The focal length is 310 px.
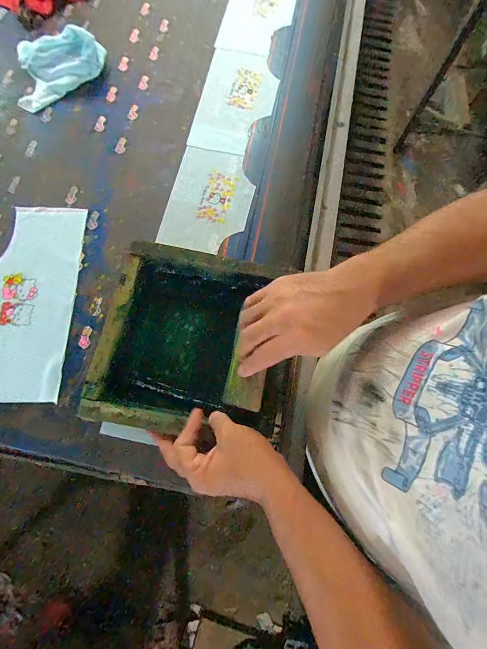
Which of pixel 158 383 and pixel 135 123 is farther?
pixel 135 123

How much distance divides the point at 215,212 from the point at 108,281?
0.207m

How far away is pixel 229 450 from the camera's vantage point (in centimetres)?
34.3

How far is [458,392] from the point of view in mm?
255

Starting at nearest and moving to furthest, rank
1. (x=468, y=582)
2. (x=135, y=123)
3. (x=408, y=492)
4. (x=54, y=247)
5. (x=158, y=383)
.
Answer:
1. (x=468, y=582)
2. (x=408, y=492)
3. (x=158, y=383)
4. (x=54, y=247)
5. (x=135, y=123)

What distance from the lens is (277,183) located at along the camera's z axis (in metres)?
0.541

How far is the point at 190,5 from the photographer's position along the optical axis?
0.643 meters

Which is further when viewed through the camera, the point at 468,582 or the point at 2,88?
the point at 2,88

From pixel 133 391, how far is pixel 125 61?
0.642 meters

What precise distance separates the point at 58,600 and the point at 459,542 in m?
1.115

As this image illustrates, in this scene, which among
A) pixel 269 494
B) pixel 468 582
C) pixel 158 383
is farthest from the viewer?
pixel 158 383

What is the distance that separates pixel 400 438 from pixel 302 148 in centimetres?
52.1

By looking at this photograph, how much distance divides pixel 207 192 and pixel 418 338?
400mm

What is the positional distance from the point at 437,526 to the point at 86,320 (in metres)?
0.474

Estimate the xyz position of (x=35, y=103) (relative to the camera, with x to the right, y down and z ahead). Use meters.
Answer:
(-0.387, -0.410, 0.567)

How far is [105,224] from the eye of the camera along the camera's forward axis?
0.506 m

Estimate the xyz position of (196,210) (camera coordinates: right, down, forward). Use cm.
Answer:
(-7.9, -19.2, 51.4)

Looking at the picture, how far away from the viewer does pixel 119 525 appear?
85.4 cm

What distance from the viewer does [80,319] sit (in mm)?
465

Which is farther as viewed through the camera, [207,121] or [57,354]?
[207,121]

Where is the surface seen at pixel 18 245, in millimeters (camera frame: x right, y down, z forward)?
(-362, -128, 490)

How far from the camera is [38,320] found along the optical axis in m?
0.462

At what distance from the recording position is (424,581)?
0.718 feet
